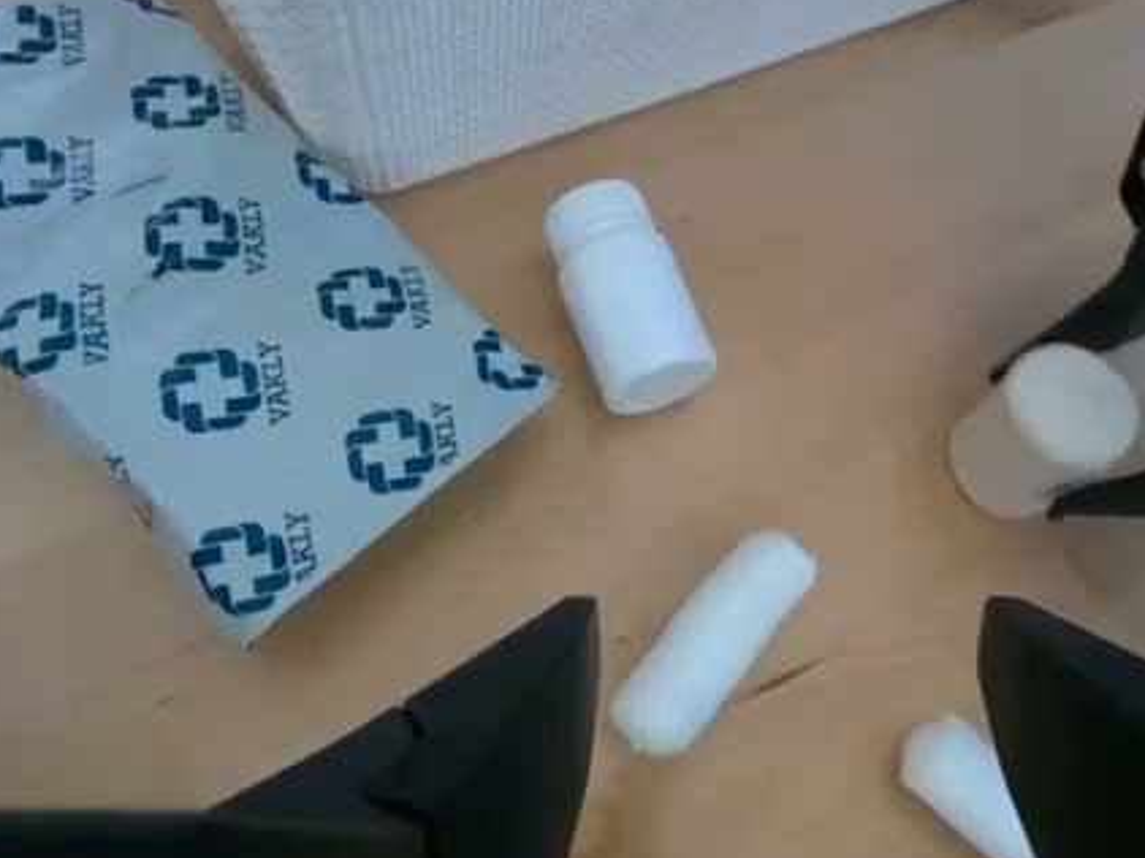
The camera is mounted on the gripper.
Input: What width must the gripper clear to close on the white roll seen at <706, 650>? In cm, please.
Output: 2.8 centimeters.
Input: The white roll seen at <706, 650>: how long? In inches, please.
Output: 3.2 inches.
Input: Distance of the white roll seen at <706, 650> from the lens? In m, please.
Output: 0.265 meters.
